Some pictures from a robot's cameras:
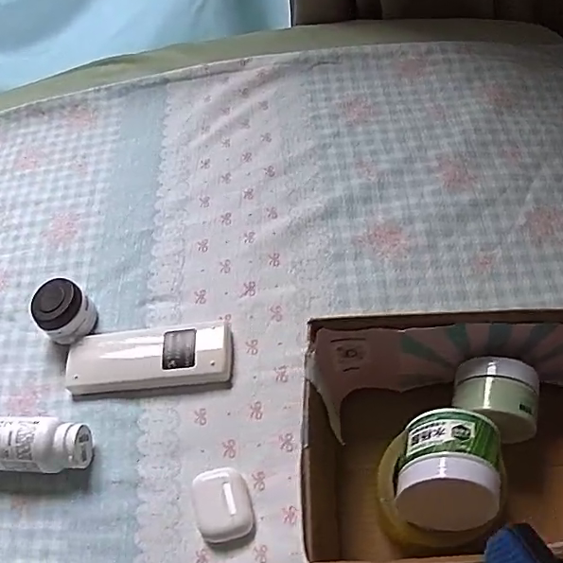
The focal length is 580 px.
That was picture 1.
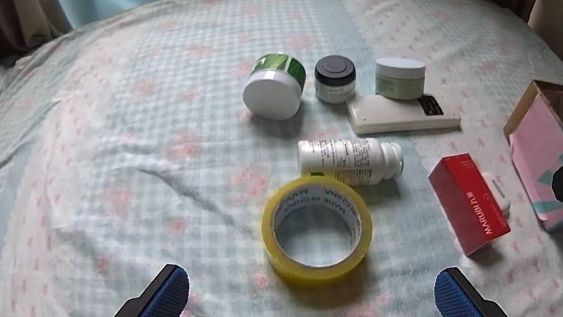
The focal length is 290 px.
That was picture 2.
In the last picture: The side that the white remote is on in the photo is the right.
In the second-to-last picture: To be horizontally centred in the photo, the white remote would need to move right.
